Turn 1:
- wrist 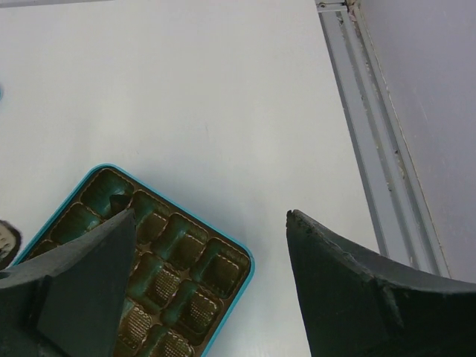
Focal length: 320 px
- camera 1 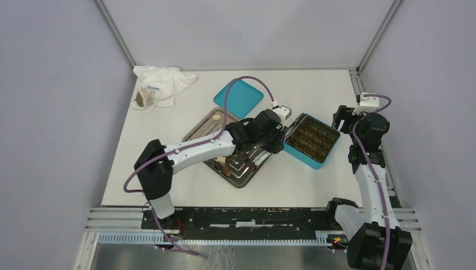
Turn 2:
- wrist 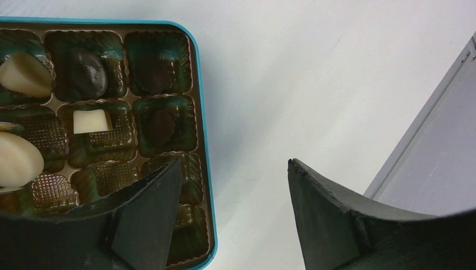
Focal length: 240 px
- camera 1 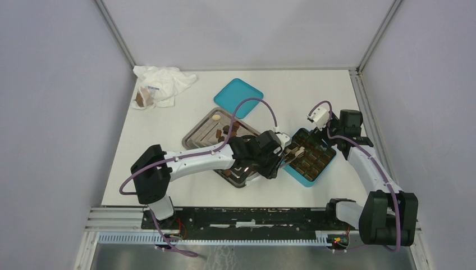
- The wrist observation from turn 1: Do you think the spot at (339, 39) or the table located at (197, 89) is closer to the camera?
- The table located at (197, 89) sits closer.
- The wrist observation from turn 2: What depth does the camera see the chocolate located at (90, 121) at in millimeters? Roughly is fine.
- It's about 165 mm away.
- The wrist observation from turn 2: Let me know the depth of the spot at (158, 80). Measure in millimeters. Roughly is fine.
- I'd estimate 181 mm.
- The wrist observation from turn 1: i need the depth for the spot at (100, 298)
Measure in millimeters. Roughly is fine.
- About 98 mm from the camera.
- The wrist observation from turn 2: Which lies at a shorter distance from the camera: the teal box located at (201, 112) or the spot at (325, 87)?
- The teal box located at (201, 112) sits closer.
